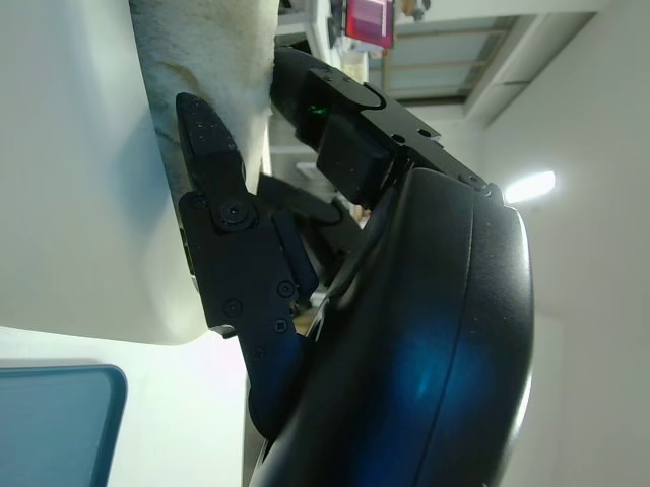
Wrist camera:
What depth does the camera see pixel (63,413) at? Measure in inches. 9.2 in
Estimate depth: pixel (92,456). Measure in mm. 259 mm
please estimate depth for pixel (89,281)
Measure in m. 0.107 m
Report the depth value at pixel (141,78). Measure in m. 0.091 m
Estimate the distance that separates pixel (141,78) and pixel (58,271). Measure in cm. 7.4 cm
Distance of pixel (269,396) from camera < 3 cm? No
